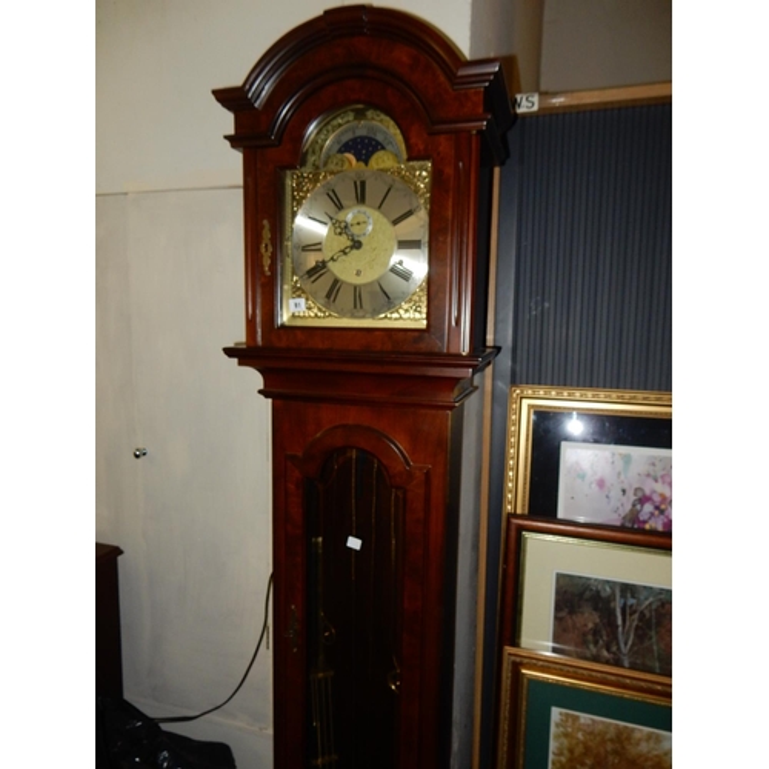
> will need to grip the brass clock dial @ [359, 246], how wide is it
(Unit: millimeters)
~276 mm
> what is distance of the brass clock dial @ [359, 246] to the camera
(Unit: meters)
~1.176 m
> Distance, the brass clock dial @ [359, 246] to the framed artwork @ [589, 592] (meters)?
~0.906 m
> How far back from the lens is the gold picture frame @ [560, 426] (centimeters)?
~152.0 cm
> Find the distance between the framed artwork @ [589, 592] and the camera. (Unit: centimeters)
~150.7 cm
